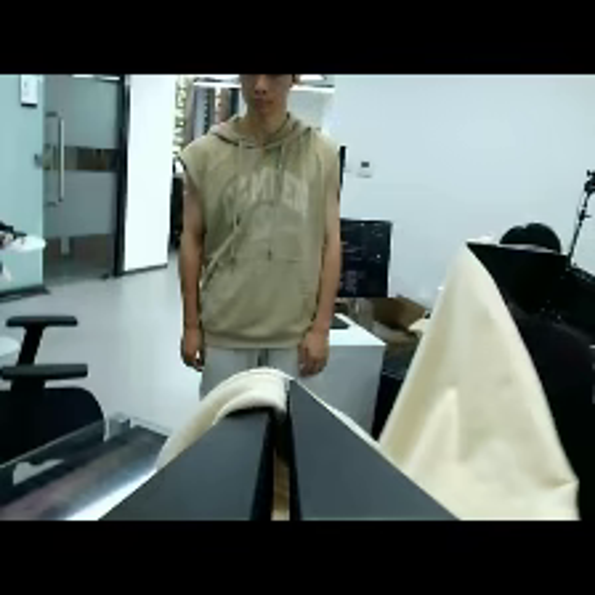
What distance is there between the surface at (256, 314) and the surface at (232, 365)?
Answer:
0.14 metres
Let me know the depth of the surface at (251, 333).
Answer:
1.43 metres
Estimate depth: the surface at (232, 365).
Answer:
1.46 metres
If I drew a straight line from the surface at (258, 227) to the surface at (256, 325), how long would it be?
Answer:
0.22 metres
